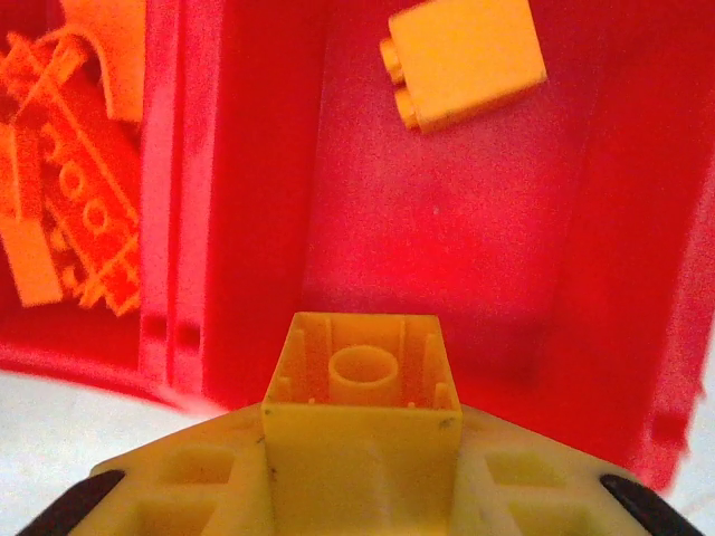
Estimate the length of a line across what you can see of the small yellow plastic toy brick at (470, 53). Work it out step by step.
Real size ≈ 4.2 cm
Edge pixels: (392, 77), (535, 34)
Size in pixels = √((535 - 392)² + (77 - 34)²) = 149 px
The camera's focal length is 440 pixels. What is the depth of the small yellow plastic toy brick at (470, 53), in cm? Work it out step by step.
Distance from the camera = focal length · real size / size in pixels = 440 · 4.2 / 149 = 12.4 cm
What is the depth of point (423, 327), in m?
0.095
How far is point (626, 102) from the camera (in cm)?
12.3
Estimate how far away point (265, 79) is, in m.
0.118
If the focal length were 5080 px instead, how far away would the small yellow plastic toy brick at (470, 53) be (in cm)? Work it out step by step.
Distance from the camera = focal length · real size / size in pixels = 5080 · 4.2 / 149 = 143.2 cm
